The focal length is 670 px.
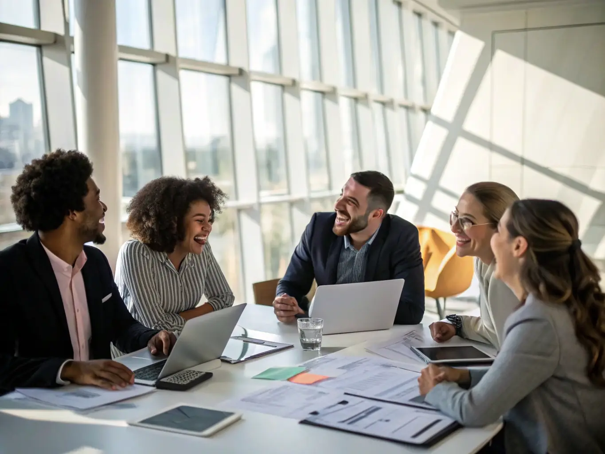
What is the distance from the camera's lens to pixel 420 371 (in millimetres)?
2186

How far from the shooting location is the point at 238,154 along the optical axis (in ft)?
23.1

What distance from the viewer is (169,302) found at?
10.2 feet

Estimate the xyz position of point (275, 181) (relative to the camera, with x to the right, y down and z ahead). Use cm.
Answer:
(-31, -53, 780)

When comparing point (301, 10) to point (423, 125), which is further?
point (423, 125)

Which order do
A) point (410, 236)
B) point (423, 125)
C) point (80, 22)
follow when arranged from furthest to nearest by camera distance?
point (423, 125), point (80, 22), point (410, 236)

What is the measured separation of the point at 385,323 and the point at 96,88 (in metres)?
2.66

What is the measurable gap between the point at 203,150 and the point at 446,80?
3257 millimetres

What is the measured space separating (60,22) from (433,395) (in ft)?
12.9

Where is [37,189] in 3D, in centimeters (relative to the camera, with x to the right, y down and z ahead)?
(-99, -14, 250)

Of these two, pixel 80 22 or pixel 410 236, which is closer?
pixel 410 236

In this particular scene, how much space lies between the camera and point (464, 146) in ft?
26.5

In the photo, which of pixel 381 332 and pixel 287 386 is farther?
pixel 381 332

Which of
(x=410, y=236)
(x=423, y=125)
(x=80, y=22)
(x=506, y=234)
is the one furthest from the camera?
(x=423, y=125)

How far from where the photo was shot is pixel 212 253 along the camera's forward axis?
350 centimetres

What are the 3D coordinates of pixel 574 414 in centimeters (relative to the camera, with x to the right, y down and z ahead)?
(73, 50, 180)

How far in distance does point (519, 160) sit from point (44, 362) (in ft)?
22.0

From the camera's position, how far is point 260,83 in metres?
7.51

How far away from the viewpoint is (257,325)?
3.00m

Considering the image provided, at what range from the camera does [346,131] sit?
9.35 metres

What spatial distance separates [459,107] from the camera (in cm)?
809

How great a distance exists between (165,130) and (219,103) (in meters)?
1.00

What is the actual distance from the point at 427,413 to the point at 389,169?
9146 mm
